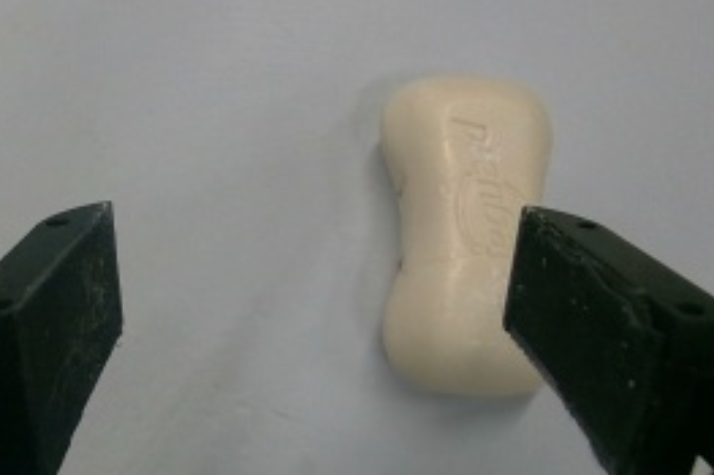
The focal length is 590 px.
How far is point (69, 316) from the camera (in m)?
0.087
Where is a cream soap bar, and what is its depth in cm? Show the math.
Position in the image: (465, 229)
Edges: (466, 77), (466, 394)
Apparent size = 394 - 77 = 317 px
True size: about 9.0 cm
Distance from the camera = focal length * true size / apparent size = 590 * 9.0 / 317 = 16.8 cm
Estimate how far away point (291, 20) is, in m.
0.205
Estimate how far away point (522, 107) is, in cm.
16.8
